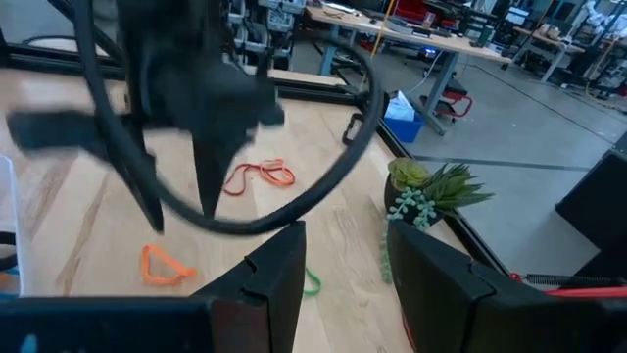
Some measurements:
For my lab report, what is the width of the plant located at column 408, row 172 in cm? A rough figure will do.

I'd estimate 5 cm.

Distance of the plant located at column 408, row 172 from the lens in cm? A rough figure will do.

Estimated at 45 cm.

